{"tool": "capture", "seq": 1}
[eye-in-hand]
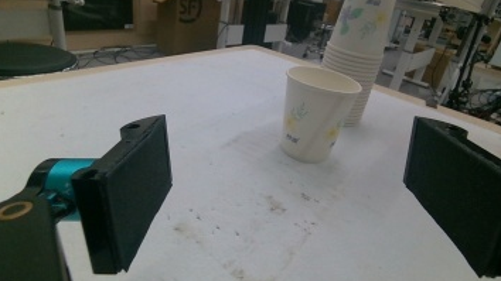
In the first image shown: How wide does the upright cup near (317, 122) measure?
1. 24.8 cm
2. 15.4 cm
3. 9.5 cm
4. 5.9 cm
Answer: 4. 5.9 cm
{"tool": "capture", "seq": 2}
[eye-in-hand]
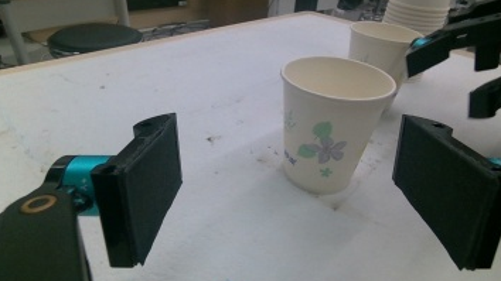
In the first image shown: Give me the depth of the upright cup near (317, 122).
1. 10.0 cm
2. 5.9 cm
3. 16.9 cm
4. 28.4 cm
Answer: 4. 28.4 cm
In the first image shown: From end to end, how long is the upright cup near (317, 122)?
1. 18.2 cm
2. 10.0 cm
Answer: 2. 10.0 cm
